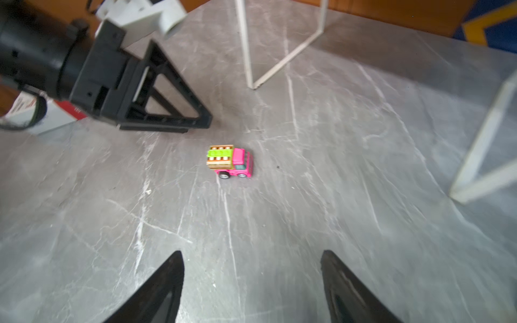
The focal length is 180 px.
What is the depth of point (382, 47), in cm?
32.2
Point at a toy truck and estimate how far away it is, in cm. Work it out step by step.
Location: (230, 160)
Opposite edges: (228, 144), (230, 176)
Size in the image = √((230 − 228)² + (176 − 144)²) = 32 px
Actual size ≈ 3.6 cm
Distance = focal length × actual size / size in the image = 180 × 3.6 / 32 = 20.2 cm
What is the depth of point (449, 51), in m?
0.293
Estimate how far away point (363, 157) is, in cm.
21.9
